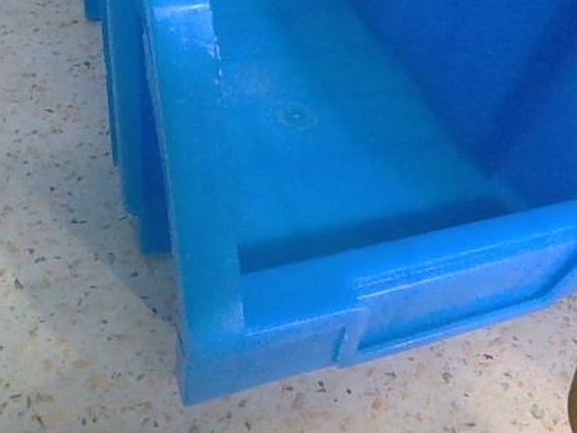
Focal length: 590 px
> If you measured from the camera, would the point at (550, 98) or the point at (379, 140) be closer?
the point at (550, 98)
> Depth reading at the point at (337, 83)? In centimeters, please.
26.4 centimetres
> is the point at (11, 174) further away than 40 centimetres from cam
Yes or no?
no
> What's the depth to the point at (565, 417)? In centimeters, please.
18.4 centimetres
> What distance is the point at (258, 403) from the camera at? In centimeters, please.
17.1 centimetres
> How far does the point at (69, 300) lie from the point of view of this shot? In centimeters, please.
18.0 centimetres
